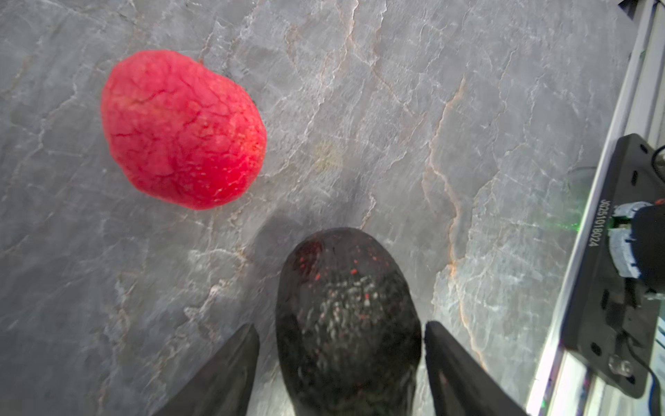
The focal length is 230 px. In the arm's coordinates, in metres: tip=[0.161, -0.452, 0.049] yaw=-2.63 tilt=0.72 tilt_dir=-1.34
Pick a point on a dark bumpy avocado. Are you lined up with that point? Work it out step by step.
Dark bumpy avocado: at (347, 324)
Spot straight below the gripper: (333, 340)
Offset right in the image ≈ -0.001 m
Offset up in the image ≈ 0.011 m
Image right, in the arm's axes = (cos(yaw), sin(yaw)) = (cos(-2.63), sin(-2.63)) = (-0.872, -0.490)
Image up, in the arm's axes = (-sin(yaw), cos(yaw)) = (0.490, -0.872)
Move = offset right · image right + offset up · image up = -0.001 · (-0.872, -0.490) + 0.011 · (0.490, -0.872) = (0.006, -0.009) m
New position = tip + move = (0.161, -0.452) + (0.006, -0.009) = (0.167, -0.461) m
Length of the move = √(0.006² + (-0.009)²) = 0.011 m
Lined up (within 0.02 m)? 0.011 < 0.02, so yes
